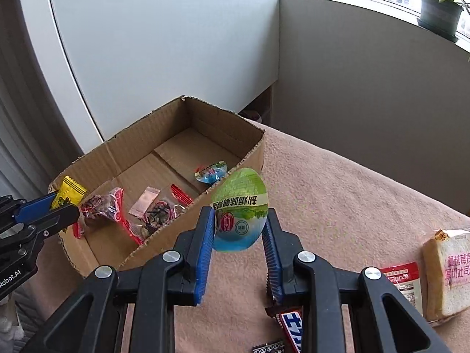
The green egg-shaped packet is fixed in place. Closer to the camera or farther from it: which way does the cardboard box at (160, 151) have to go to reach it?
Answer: Closer.
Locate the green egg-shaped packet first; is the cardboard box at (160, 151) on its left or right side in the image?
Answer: Left.
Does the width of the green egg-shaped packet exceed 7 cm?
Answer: No.
